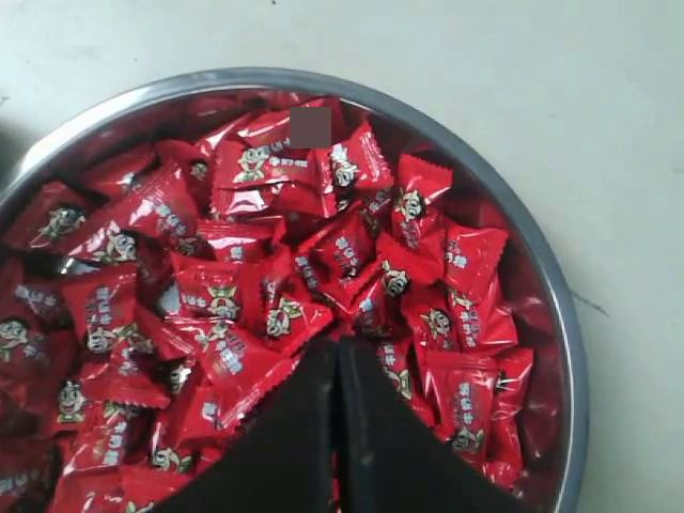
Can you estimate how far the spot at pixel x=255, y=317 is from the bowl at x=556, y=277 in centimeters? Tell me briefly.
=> About 11 centimetres, straight-line.
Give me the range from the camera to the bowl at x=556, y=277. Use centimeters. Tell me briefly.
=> It's 19 centimetres away.
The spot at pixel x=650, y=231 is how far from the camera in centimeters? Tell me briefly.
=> Around 23 centimetres.
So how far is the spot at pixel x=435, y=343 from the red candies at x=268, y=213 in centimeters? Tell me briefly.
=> Close to 8 centimetres.
